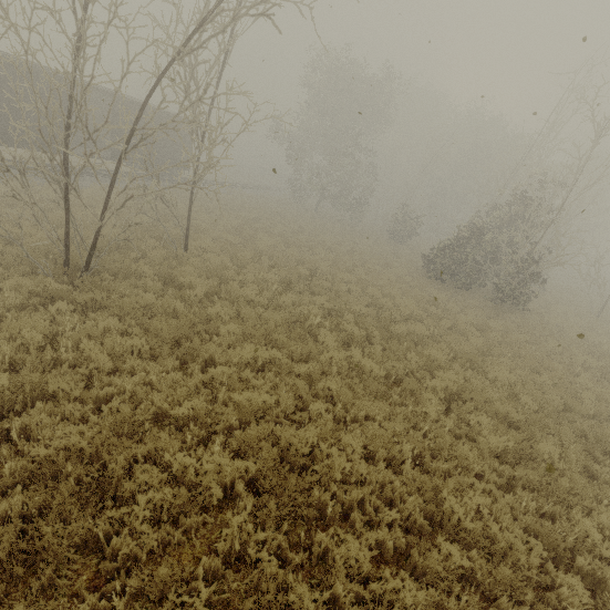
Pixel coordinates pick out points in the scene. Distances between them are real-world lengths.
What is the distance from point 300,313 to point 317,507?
670 cm

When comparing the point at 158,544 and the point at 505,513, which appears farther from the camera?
the point at 505,513

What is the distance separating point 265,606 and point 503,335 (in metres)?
13.8

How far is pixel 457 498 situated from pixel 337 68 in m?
32.3

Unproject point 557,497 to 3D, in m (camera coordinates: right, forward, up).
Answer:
(4.39, 5.96, -3.35)

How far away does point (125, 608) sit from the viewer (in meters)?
3.41

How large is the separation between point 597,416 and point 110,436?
11.9 metres

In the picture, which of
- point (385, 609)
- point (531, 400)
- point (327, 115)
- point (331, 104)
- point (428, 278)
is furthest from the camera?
point (331, 104)

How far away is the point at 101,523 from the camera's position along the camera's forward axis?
381cm

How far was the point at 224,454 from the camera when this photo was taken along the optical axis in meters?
4.95

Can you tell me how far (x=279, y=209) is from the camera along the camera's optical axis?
31.5 m

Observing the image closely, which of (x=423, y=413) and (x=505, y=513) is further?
(x=423, y=413)

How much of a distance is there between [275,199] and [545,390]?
109ft

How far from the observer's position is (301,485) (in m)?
4.86

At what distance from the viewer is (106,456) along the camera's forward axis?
436 cm

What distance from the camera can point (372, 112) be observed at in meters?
31.7

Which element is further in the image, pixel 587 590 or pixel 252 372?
pixel 252 372

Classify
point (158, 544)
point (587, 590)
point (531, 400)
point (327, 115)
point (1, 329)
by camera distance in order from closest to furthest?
point (158, 544)
point (587, 590)
point (1, 329)
point (531, 400)
point (327, 115)

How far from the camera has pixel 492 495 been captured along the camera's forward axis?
578 centimetres

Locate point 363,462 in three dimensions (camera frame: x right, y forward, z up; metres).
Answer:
(0.89, 5.23, -2.38)

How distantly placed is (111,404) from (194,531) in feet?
7.96
